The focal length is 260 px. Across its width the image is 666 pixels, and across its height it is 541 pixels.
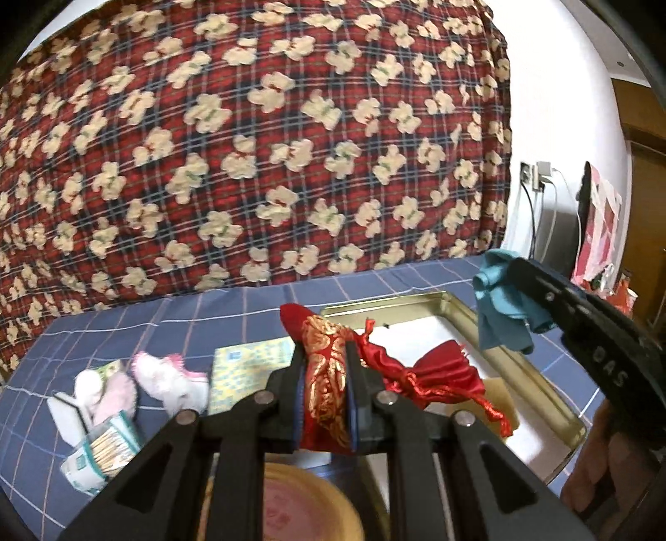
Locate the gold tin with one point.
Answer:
(537,375)

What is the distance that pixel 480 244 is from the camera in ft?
2.011

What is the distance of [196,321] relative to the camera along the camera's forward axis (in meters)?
0.378

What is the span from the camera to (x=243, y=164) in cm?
37.3

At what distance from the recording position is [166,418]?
208mm

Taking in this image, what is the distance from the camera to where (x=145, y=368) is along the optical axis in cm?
21.2

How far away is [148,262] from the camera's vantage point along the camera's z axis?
1.275 feet

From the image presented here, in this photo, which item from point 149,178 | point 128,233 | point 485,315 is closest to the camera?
point 485,315

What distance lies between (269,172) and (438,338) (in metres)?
0.373

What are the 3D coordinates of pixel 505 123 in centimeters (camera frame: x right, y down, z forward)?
(47.0, -42.4, 44.1)

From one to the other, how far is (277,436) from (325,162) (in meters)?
0.444

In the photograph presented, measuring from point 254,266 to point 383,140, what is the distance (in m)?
0.357

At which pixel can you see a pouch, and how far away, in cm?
[327, 375], 9.1 cm

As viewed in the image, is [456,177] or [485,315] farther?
[456,177]

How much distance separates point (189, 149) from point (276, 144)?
0.148m

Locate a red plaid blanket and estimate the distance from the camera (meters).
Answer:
(267,137), 0.366 meters

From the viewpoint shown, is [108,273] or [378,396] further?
[108,273]

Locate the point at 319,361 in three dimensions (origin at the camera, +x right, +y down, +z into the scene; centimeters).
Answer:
(-0.3, 2.9, 9.4)

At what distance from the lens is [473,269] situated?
543mm

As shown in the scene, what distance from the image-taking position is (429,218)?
0.540 m
